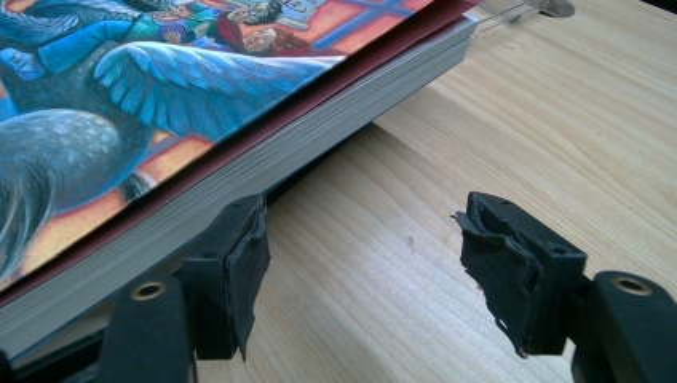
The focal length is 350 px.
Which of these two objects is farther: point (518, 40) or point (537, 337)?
point (518, 40)

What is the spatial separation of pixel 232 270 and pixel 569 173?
0.21 metres

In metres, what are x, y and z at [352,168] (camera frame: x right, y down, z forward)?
(0.008, -0.014, 0.193)

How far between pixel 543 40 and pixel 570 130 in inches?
4.25

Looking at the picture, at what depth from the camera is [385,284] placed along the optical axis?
155mm

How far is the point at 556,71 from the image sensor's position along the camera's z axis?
0.853 ft

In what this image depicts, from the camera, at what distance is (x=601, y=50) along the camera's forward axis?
28.2 cm

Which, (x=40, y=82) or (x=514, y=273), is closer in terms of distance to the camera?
(x=514, y=273)

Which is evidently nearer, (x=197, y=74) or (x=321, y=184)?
(x=197, y=74)

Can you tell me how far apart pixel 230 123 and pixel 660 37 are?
1.269 feet

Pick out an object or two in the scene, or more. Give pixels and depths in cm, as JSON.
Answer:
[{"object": "illustrated book", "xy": [160, 102], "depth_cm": 10.5}]

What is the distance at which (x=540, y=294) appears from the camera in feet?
0.23

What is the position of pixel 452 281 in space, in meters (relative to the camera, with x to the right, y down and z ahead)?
(0.053, 0.041, 0.158)

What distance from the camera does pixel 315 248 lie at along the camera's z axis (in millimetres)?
164

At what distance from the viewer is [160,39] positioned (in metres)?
0.13

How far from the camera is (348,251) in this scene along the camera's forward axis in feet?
0.54

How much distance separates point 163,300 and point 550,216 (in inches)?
7.43

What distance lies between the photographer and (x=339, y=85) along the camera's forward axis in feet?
0.38
